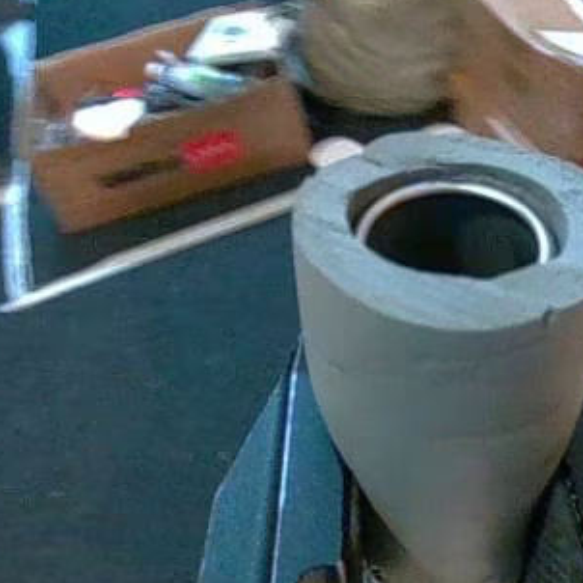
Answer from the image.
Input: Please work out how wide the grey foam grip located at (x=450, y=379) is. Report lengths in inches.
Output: Best guess: 1 inch.
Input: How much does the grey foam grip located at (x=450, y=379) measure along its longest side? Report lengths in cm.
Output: I'd put the grey foam grip located at (x=450, y=379) at 4 centimeters.
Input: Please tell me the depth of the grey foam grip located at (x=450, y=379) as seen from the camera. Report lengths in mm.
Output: 61 millimeters, roughly.
